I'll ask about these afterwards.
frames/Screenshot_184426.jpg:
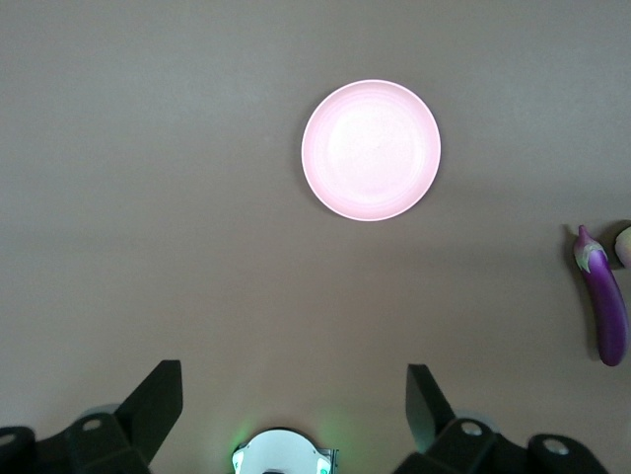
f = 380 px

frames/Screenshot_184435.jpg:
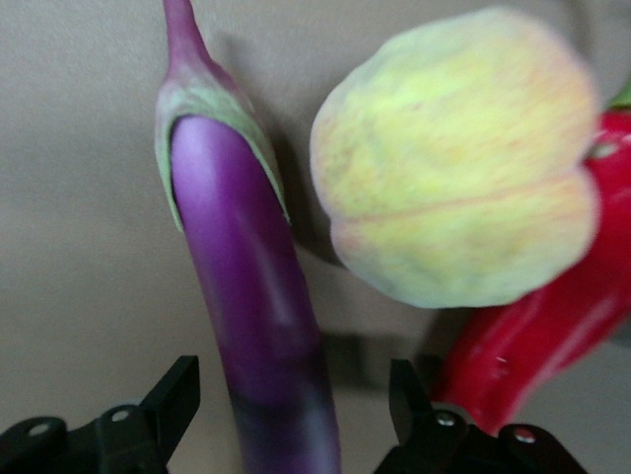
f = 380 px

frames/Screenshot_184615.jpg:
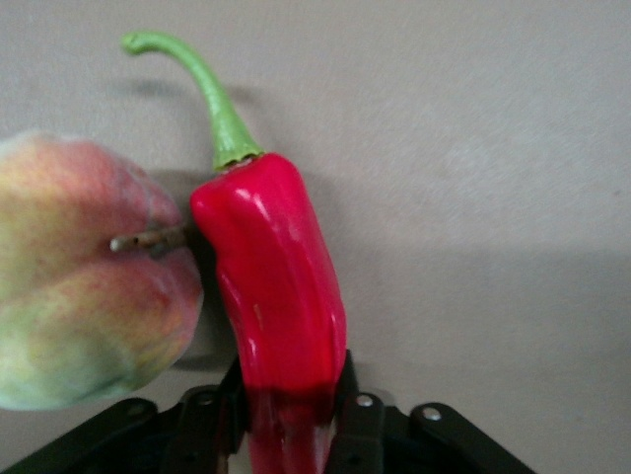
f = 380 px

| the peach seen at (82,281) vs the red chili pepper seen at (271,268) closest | peach |
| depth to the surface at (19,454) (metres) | 0.147 |
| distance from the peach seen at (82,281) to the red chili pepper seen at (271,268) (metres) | 0.045 |
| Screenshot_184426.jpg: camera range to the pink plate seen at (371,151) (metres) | 0.563 |
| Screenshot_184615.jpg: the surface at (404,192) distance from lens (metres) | 0.145 |
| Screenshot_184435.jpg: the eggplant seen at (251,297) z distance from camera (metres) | 0.114 |
